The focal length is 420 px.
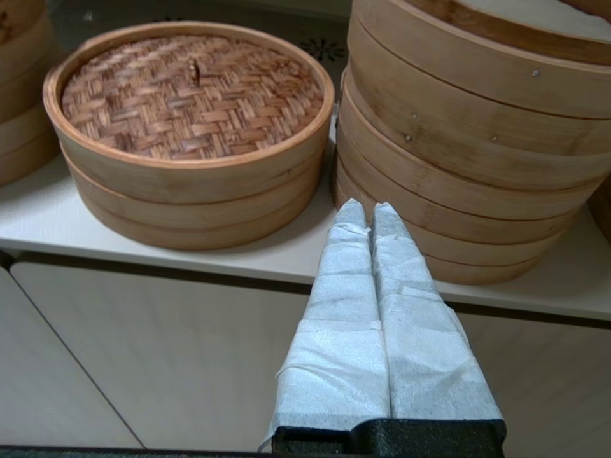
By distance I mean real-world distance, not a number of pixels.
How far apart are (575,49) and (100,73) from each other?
403mm

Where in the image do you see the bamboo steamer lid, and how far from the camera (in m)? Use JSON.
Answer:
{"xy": [190, 96], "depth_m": 0.393}

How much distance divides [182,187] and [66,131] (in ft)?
0.336

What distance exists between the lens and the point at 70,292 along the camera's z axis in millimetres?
456

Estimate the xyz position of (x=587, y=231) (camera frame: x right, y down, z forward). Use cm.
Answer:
(32.4, 0.3, 45.2)

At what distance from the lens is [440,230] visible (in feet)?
1.159

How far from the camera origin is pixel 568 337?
1.387 feet

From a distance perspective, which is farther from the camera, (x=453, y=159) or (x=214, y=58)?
(x=214, y=58)

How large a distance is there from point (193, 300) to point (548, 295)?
364 mm

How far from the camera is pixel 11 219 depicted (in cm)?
41.8

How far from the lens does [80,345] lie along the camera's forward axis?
559mm

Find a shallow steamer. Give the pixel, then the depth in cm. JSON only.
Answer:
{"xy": [190, 215], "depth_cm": 36.8}

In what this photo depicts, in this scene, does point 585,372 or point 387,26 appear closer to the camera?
point 387,26

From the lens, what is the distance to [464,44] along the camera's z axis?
0.249 m

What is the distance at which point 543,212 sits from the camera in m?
0.331

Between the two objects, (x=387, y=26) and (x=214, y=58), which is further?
(x=214, y=58)

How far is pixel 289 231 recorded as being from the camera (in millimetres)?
425

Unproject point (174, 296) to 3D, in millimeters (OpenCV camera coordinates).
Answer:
(-136, 70, 440)

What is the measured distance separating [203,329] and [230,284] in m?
0.106
